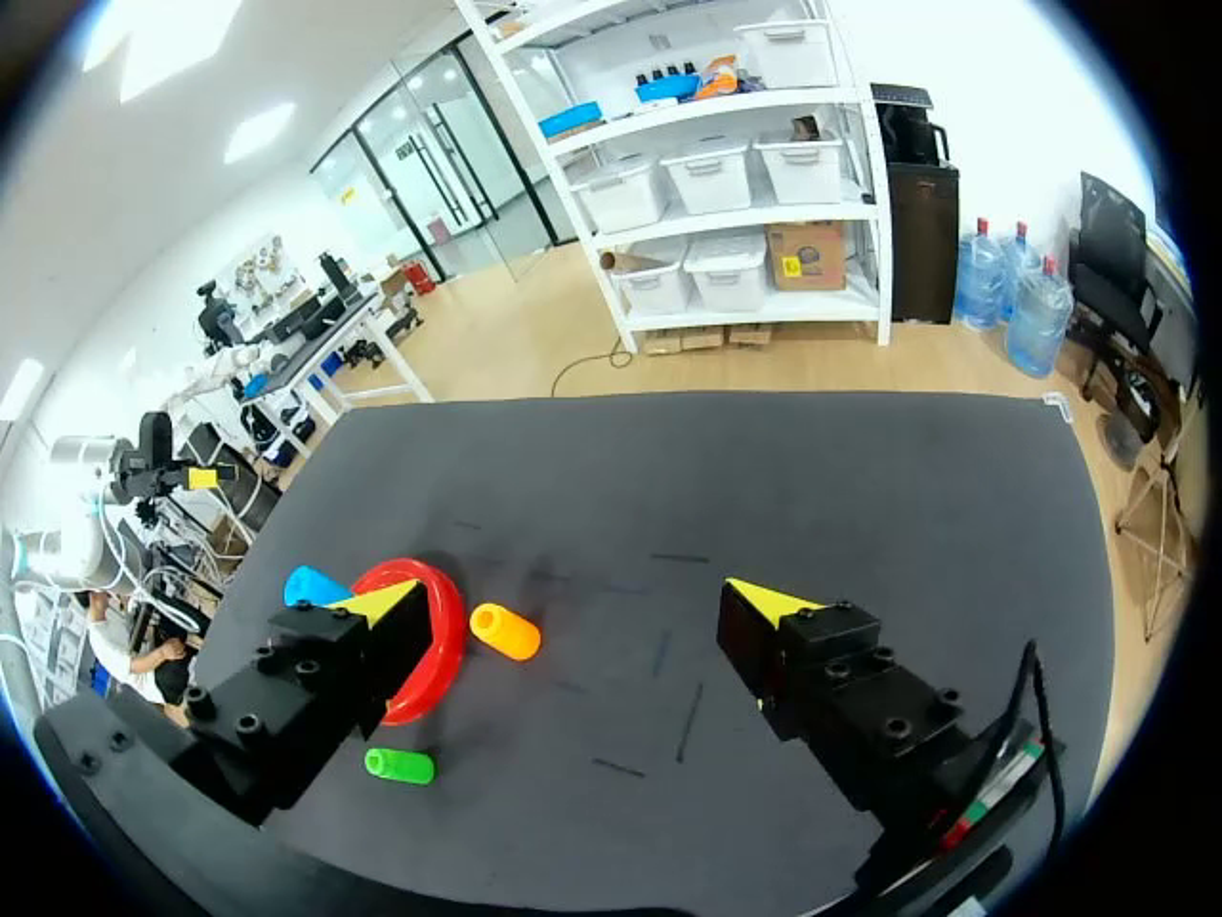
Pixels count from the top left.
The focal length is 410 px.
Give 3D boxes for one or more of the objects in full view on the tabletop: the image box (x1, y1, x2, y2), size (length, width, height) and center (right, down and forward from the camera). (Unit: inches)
- yellow plastic cup: [470, 604, 542, 661], [1.3, 1.1, 2.1], [-2.8, 5.1, 10.7] in

